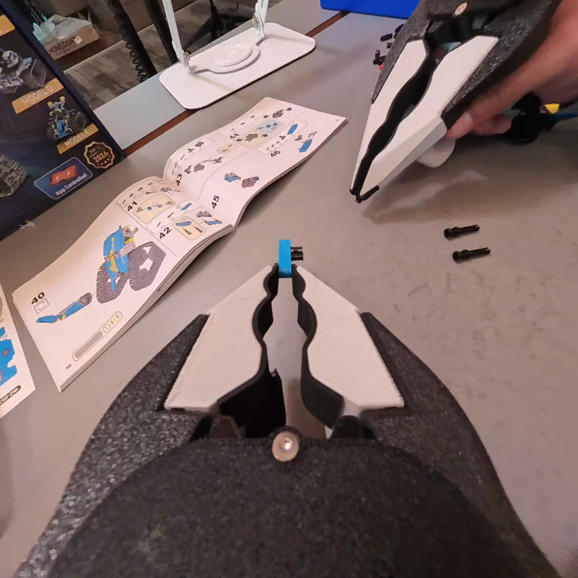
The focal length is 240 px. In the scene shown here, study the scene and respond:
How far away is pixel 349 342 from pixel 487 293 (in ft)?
0.463

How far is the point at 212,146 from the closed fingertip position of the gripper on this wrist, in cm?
20.5

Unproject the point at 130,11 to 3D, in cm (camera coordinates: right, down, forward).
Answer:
(-154.8, -270.7, 236.8)

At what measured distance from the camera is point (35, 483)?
0.514 ft

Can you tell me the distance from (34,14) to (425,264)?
14.686 feet

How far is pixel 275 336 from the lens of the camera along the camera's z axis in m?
0.176

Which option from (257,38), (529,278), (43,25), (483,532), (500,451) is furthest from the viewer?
(43,25)

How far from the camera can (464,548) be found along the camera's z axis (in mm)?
39

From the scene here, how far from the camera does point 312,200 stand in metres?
0.228

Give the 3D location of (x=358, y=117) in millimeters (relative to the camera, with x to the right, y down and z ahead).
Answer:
(78, -194, 274)

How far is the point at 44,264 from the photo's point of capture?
0.814ft

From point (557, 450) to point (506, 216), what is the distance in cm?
15.5

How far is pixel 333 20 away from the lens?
400 millimetres

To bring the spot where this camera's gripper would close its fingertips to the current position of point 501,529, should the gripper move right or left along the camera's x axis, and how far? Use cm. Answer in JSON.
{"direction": "right", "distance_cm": 3.8}

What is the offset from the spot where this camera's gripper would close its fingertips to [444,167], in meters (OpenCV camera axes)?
(0.141, -0.096, 0.067)

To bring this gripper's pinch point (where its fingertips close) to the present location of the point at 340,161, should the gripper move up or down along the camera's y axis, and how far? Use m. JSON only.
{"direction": "up", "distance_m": 0.115}

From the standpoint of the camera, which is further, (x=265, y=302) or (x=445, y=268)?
(x=445, y=268)

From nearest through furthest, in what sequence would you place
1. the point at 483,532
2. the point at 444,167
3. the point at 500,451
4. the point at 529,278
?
the point at 483,532
the point at 500,451
the point at 529,278
the point at 444,167

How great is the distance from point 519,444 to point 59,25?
4.350m

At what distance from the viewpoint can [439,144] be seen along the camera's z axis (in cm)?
17.7

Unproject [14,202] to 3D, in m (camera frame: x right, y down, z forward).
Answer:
(-0.300, -0.095, 0.265)

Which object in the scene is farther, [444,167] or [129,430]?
[444,167]

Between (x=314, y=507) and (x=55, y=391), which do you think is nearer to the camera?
(x=314, y=507)

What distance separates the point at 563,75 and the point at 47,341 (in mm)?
415

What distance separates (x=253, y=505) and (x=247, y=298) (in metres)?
0.070

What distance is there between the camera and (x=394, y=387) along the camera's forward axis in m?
0.068

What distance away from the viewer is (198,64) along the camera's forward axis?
1.276ft
